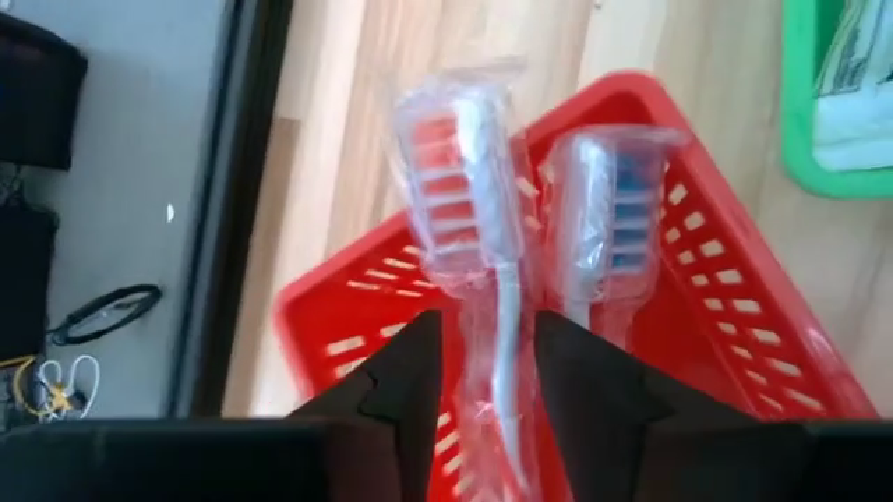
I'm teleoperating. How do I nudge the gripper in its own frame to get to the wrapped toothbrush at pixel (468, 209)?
left: 0.006 m, up: 0.033 m, back: 0.007 m
